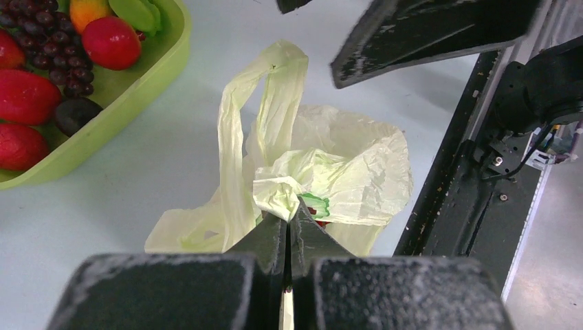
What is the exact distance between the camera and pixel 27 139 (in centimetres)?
39.3

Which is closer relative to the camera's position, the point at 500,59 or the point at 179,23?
the point at 179,23

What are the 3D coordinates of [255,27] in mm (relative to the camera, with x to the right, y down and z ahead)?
(-65, -234, 502)

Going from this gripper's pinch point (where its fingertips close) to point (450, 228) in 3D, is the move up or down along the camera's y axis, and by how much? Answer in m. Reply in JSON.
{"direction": "down", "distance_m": 0.072}

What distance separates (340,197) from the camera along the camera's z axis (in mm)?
179

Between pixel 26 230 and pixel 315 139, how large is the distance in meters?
0.44

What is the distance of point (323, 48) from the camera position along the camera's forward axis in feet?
1.63

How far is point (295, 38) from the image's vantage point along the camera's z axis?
1.637ft

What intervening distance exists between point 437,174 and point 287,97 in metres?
0.38

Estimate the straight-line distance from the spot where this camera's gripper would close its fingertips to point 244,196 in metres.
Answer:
0.03

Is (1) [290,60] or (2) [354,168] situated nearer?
(1) [290,60]

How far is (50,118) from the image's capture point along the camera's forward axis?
42.5cm

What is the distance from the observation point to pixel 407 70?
49.2 cm

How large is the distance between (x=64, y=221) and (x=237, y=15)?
1.368ft

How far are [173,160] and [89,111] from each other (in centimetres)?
12.7

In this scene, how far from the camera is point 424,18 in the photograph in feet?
0.37

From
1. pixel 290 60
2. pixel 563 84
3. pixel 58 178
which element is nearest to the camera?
pixel 290 60

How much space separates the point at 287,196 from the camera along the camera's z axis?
0.402 feet

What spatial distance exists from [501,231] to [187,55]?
53.4cm

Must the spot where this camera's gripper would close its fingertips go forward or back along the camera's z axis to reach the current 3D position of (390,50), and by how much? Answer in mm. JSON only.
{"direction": "back", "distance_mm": 30}

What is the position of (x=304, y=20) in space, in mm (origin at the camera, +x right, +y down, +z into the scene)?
(18, -250, 509)

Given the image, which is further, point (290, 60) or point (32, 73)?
point (32, 73)

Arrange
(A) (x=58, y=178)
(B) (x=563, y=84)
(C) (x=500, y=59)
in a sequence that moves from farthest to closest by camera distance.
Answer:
(C) (x=500, y=59) > (A) (x=58, y=178) > (B) (x=563, y=84)

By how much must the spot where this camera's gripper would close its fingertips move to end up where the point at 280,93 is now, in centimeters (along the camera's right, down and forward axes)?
(-0.6, -5.7, 0.9)

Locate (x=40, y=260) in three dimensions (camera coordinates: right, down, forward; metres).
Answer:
(-0.344, 0.129, 0.399)

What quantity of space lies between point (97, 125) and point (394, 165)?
0.36 meters

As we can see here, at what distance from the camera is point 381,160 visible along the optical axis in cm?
20.4
